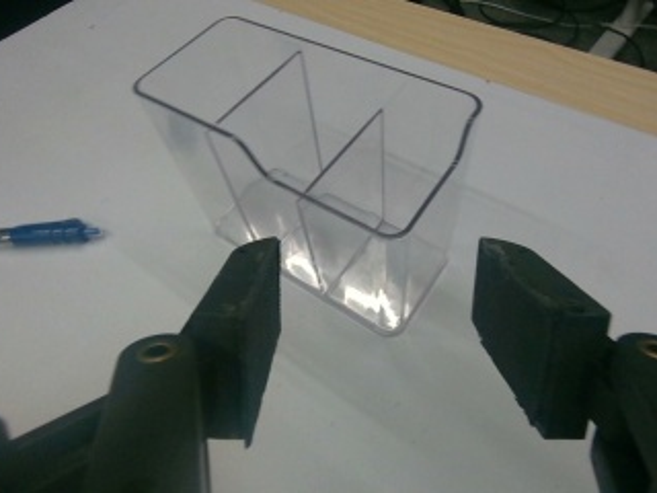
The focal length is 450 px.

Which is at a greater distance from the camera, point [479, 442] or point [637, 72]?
point [637, 72]
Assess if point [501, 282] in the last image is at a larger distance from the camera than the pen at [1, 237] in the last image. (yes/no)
no
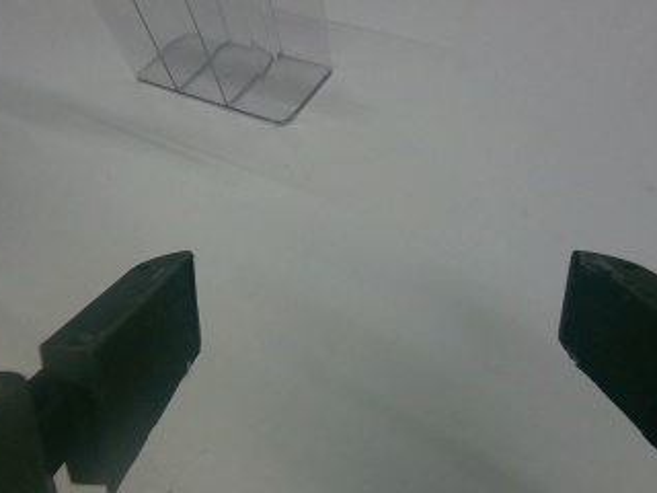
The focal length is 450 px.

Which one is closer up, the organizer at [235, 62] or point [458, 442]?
point [458, 442]
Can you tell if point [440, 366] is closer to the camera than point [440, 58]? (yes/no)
yes
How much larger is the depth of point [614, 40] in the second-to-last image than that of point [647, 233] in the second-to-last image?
42.0 inches
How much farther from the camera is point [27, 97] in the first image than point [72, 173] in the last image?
4.0 inches
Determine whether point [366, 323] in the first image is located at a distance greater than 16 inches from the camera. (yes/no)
no
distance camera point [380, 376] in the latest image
6.8 inches
